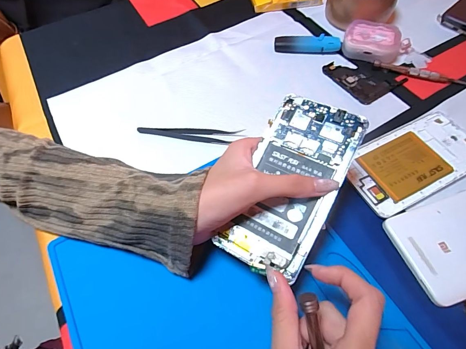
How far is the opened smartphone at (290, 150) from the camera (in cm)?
24.5
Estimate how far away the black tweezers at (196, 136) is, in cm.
34.1
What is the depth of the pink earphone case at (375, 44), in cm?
39.5
